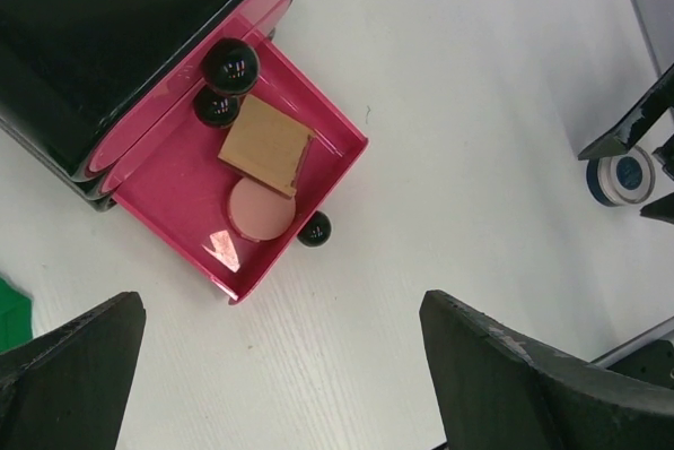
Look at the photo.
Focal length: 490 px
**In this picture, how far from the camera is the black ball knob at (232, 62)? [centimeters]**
Estimated at 25.1 centimeters.

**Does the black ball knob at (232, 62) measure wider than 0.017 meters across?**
yes

